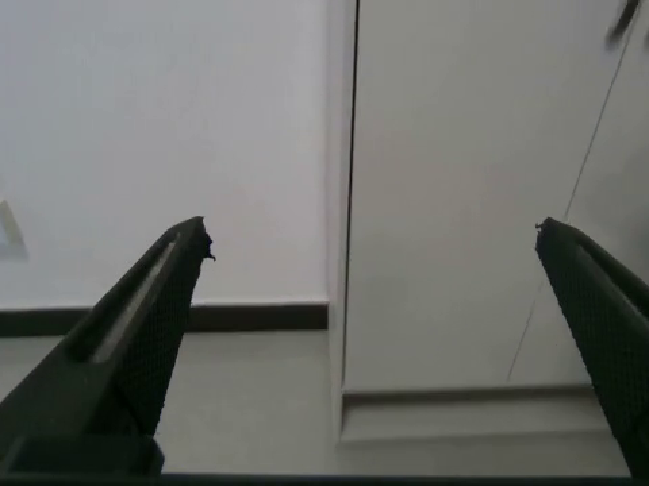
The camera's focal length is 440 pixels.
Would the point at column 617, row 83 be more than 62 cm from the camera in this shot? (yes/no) No.
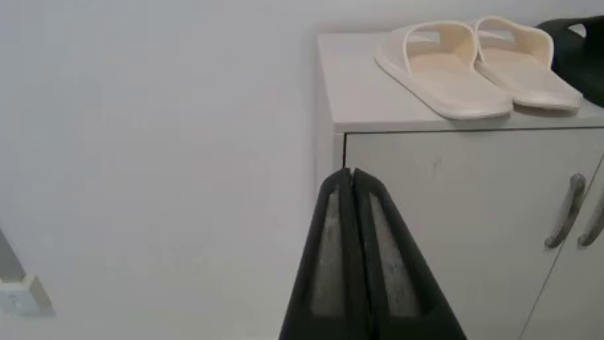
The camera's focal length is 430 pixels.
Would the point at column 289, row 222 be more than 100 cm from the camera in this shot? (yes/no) No.
